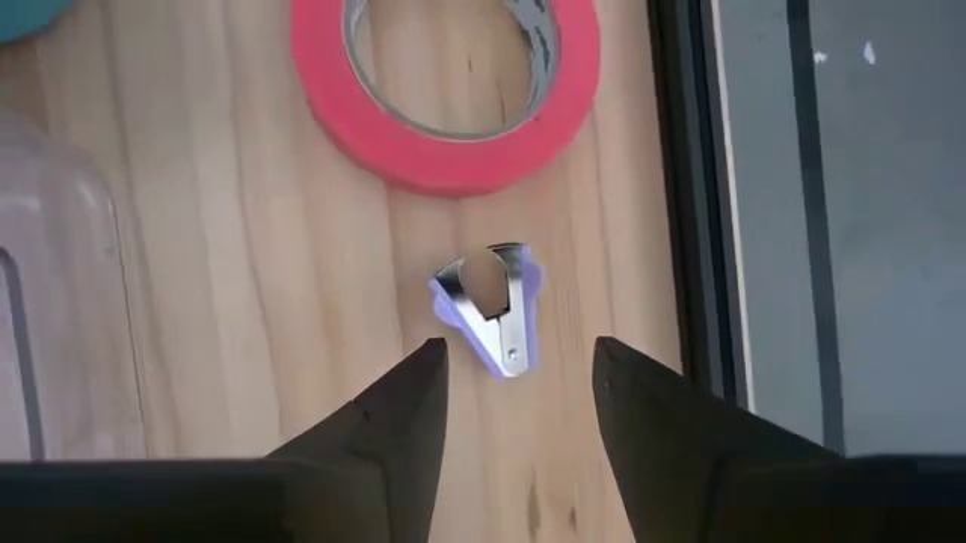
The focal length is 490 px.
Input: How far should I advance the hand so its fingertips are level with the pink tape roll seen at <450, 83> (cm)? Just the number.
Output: 13.3
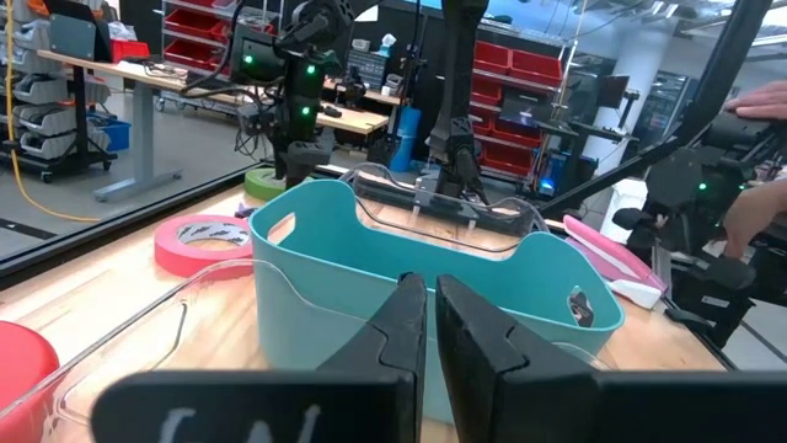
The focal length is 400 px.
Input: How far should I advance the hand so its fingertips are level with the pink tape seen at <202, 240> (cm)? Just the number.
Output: 32.9
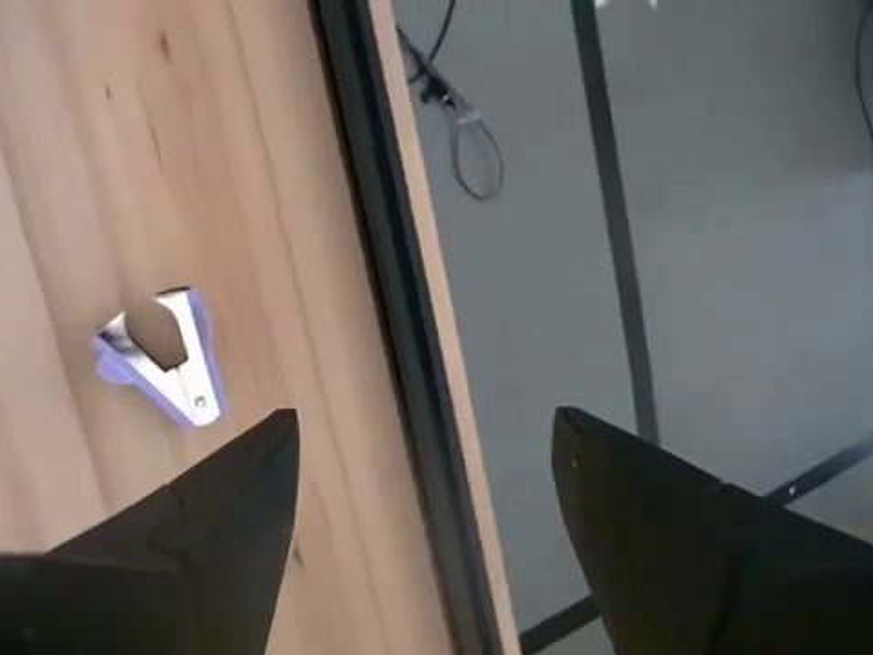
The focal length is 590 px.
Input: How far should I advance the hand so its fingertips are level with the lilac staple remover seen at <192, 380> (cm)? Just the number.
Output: 11.6
